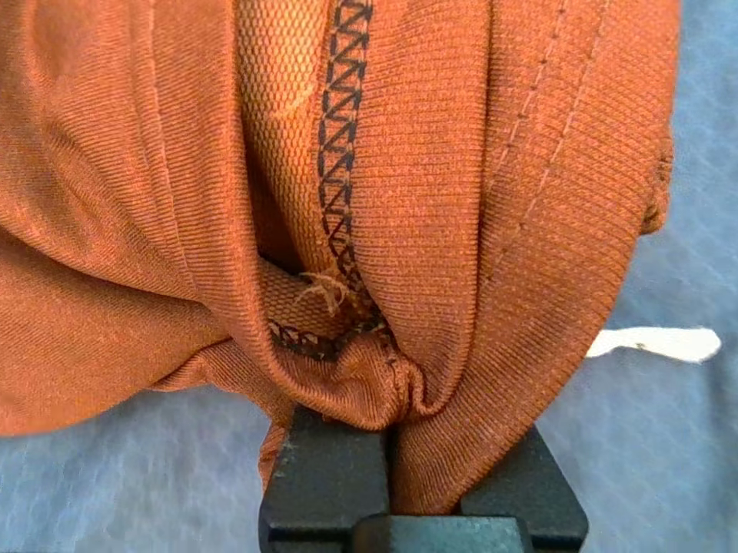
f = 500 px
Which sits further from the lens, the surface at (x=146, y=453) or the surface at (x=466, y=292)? the surface at (x=146, y=453)
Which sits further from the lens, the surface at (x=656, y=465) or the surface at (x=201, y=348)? the surface at (x=656, y=465)
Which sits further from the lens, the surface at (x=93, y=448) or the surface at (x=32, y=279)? the surface at (x=93, y=448)
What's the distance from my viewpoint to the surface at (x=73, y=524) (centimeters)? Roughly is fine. roughly 13 centimetres
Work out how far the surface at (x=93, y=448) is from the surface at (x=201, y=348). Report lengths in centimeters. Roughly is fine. roughly 5 centimetres
